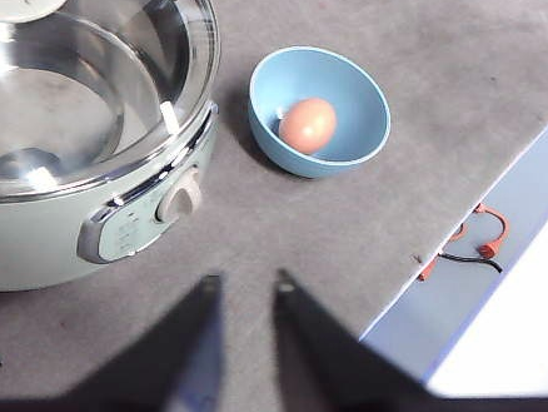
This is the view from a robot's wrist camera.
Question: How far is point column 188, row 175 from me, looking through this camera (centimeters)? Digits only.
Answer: 32.8

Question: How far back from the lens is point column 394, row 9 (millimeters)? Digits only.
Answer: 618

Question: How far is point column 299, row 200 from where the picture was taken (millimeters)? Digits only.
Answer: 468

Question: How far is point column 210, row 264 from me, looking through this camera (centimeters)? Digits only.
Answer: 42.0

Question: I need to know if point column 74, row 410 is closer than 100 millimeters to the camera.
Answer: yes

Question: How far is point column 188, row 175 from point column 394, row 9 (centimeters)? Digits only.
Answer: 39.5

